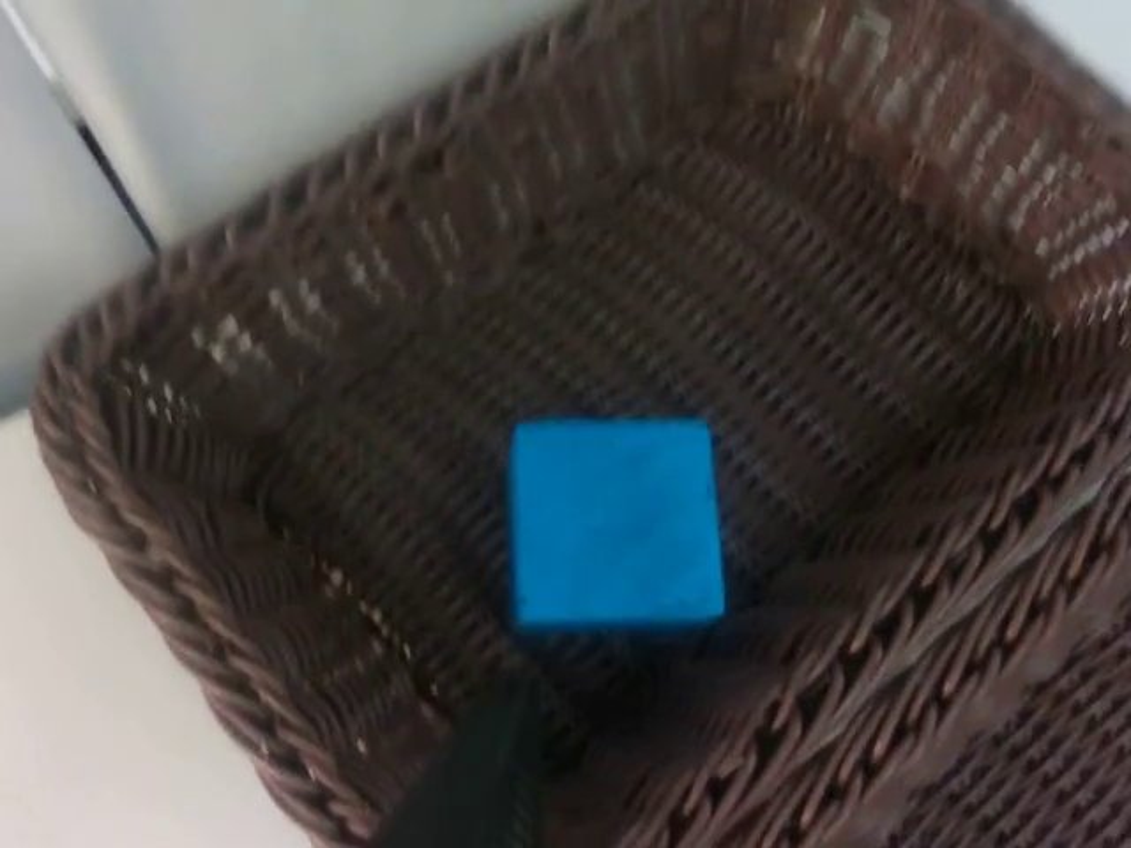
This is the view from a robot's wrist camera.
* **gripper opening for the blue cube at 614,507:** 4.9 cm
